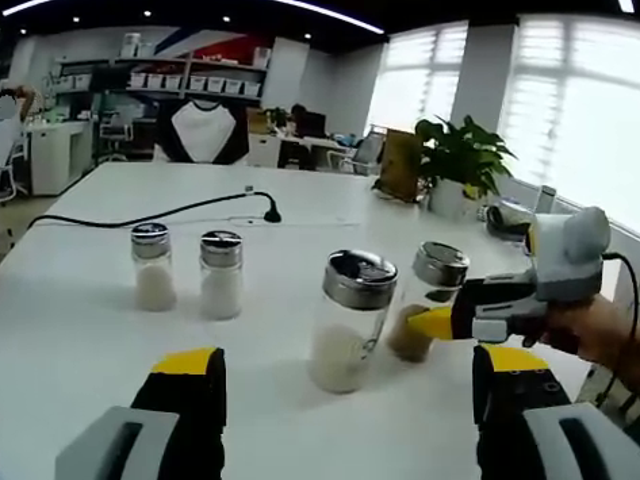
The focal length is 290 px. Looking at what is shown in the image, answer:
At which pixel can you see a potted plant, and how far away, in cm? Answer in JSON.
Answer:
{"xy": [462, 162], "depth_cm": 82.7}

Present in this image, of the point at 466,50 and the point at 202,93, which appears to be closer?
the point at 466,50

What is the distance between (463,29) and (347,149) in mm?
2096

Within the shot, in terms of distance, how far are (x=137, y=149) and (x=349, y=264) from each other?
4.868m

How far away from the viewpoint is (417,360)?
0.910ft

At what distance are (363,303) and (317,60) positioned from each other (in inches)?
222.49

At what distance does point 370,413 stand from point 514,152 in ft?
8.603

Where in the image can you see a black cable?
(168, 212)

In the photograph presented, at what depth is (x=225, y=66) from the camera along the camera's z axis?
402.9 cm

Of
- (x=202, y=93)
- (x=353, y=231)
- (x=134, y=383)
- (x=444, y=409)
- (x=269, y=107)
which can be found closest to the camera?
(x=134, y=383)

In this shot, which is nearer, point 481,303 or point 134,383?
point 134,383

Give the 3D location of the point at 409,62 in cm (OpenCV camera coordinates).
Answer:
(116.0, -240.6, 317.2)

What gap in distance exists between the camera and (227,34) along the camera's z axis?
3927mm

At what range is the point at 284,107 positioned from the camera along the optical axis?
15.413 feet

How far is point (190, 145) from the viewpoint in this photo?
1.099m

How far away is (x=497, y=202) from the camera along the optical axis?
3.257 ft

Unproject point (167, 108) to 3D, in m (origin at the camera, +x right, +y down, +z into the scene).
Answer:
(-0.681, -0.550, 1.010)

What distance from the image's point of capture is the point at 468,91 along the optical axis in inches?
92.02

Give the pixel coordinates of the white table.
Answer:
[72, 350]

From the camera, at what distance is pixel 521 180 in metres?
1.957
